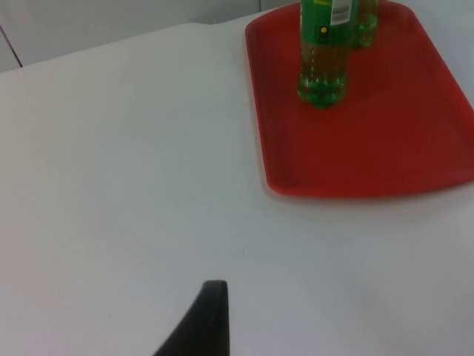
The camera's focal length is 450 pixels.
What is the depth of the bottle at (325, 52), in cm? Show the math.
True size ≈ 5.5 cm
Edge pixels: (302, 52), (349, 54)
Size in pixels = √((349 − 302)² + (54 − 52)²) = 47 px
Depth = focal length × true size ÷ size in pixels = 450 × 5.5 ÷ 47 = 52.7 cm
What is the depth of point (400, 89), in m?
0.60
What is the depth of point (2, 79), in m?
0.67
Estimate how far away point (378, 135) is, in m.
0.55
